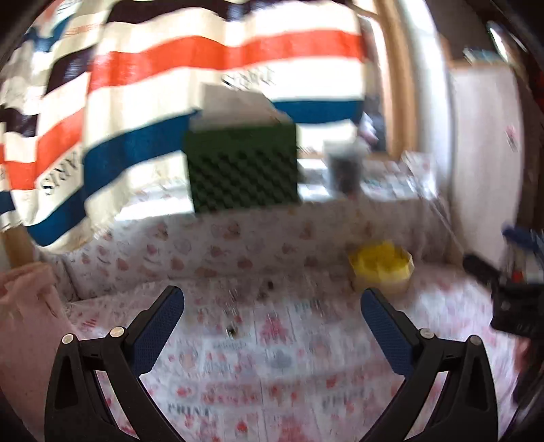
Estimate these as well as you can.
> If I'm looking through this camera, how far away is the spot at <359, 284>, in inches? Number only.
12.6
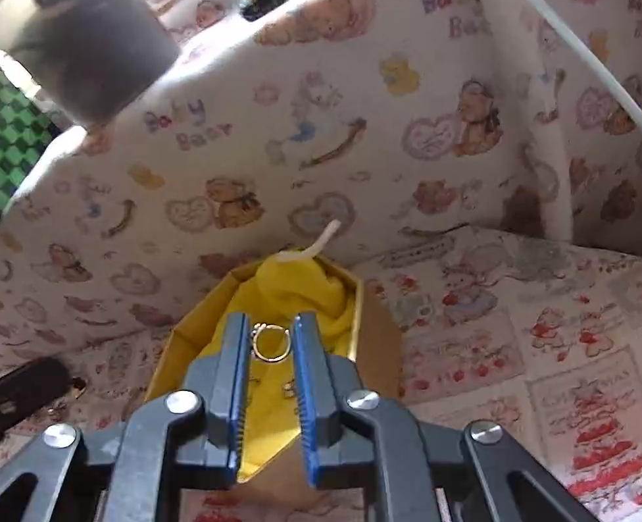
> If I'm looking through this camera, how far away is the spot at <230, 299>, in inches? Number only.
8.8
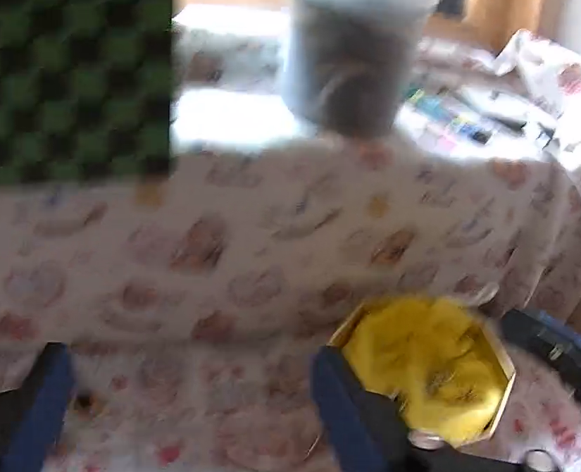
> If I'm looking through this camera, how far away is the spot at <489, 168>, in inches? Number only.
10.5
